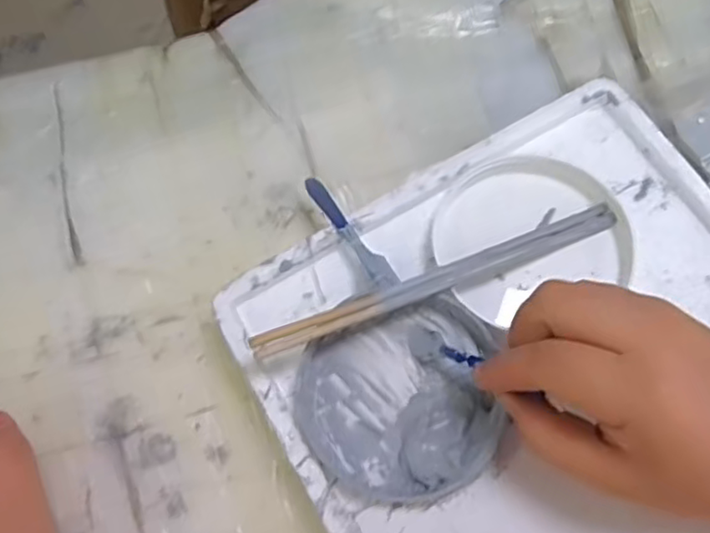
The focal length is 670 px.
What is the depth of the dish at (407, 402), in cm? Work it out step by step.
Edge pixels: (293, 415), (505, 415)
Physical size ≈ 10.2 cm
Size in pixels = 505 − 293 = 212 px
Depth = focal length × physical size / size in pixels = 670 × 10.2 / 212 = 32.2 cm
